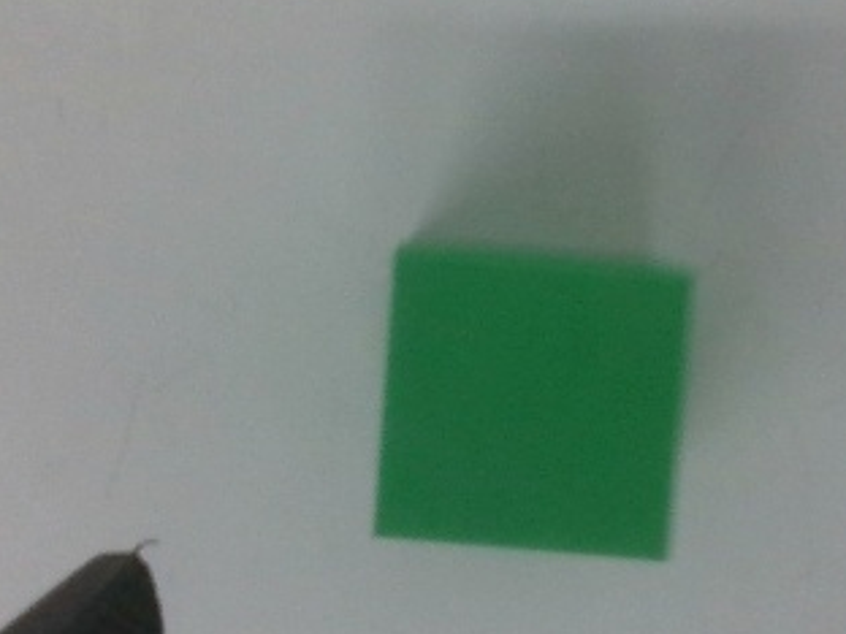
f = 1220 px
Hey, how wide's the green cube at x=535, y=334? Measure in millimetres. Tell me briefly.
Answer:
The estimated width of the green cube at x=535, y=334 is 48 millimetres.
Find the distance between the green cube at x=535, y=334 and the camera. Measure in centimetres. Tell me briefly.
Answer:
The green cube at x=535, y=334 is at a depth of 19.9 centimetres.
